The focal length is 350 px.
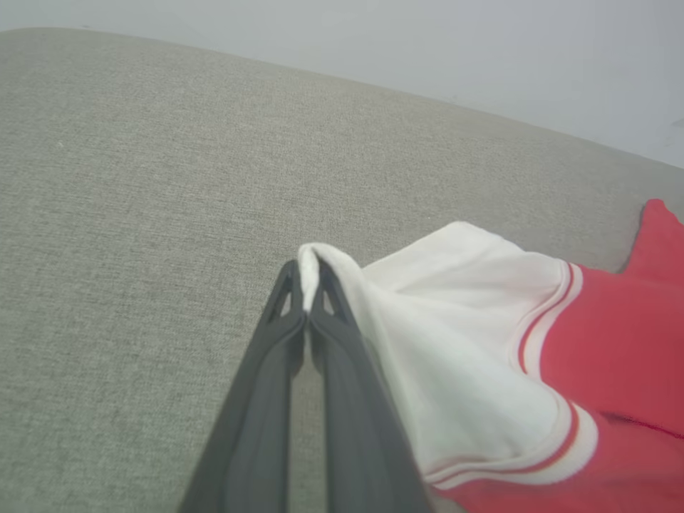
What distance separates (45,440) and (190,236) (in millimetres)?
108

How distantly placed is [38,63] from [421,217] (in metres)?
0.359

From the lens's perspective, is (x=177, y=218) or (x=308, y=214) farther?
(x=308, y=214)

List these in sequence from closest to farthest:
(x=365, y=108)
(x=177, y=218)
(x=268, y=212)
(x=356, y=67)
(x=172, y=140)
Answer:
(x=177, y=218) → (x=268, y=212) → (x=172, y=140) → (x=365, y=108) → (x=356, y=67)

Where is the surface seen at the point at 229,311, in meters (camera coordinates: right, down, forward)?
(-0.055, 0.027, 0.169)

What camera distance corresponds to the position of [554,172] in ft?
1.144

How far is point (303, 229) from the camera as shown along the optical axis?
213 millimetres

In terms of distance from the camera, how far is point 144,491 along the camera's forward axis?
123 mm

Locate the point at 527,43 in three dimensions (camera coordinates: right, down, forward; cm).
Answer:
(30.8, -35.4, 56.9)

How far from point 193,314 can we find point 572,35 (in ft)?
2.356

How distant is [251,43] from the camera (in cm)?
54.8

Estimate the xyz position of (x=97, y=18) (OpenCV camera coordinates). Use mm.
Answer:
(-393, -385, 508)

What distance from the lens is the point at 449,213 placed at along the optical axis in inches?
10.20

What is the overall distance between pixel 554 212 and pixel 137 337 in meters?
0.314

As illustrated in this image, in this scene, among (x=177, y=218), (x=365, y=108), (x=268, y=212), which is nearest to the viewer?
(x=177, y=218)

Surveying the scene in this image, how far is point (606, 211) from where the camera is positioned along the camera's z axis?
1.050 feet

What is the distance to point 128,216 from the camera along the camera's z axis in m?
0.187

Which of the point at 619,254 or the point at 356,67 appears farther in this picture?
the point at 356,67

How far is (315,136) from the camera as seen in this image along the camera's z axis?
286 millimetres

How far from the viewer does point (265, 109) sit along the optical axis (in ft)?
0.980

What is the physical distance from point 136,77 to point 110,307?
0.243 m

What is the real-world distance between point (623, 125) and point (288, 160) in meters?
0.755

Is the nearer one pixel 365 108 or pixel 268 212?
pixel 268 212
